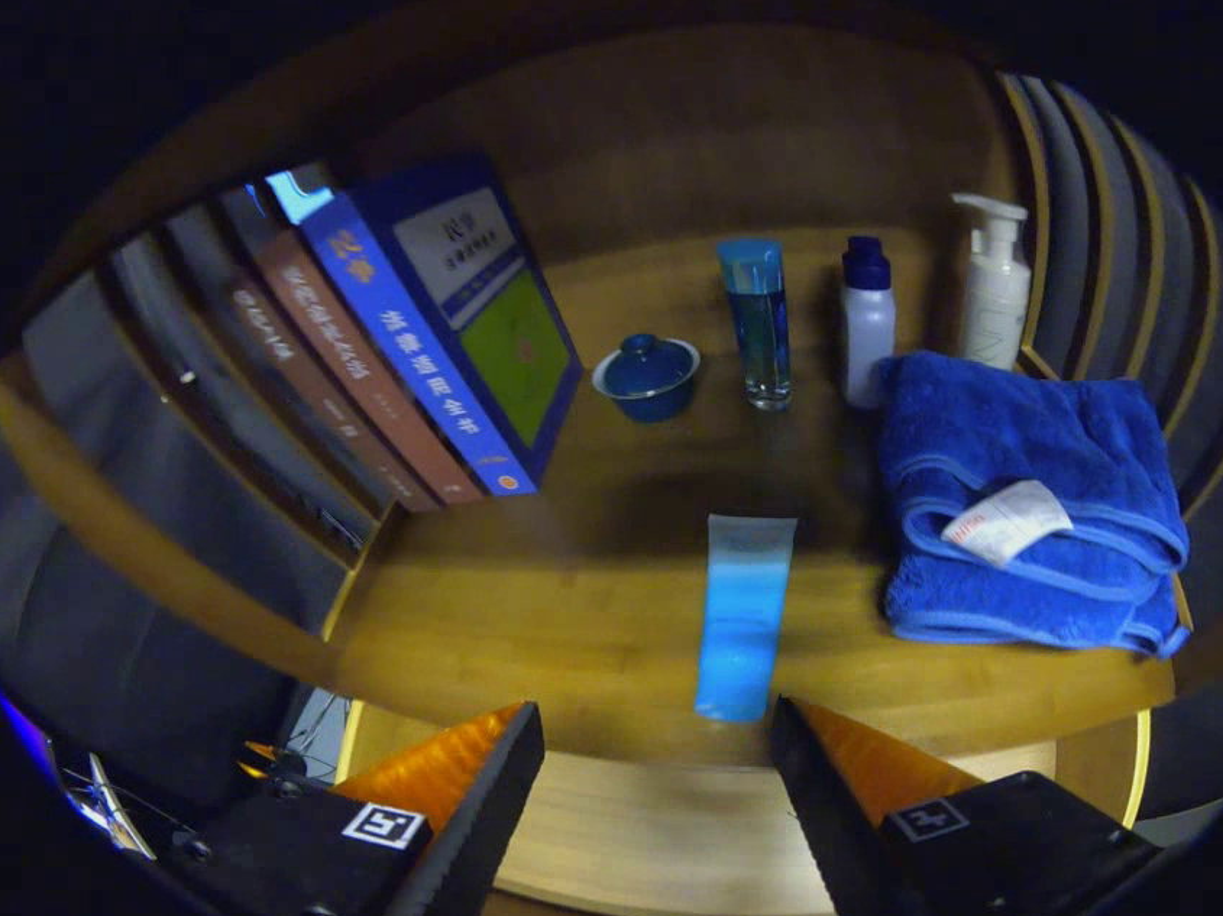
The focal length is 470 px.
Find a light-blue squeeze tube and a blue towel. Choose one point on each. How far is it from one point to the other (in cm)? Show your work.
Light-blue squeeze tube: pixel (753, 541), depth ≈ 27.1 cm
Blue towel: pixel (990, 426), depth ≈ 18.3 cm
Offset in the image plane ≈ 12.4 cm
Depth offset = 27.1 − 18.3 = 8.8 cm
Straight-line distance = √(offset in the image plane² + depth offset²) = √(12.4² + 8.8²) = 15.2 cm
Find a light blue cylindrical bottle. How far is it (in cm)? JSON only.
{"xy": [746, 256], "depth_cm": 22.5}
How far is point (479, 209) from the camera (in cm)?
24.0
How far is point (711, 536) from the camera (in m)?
0.281
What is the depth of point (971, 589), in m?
0.165
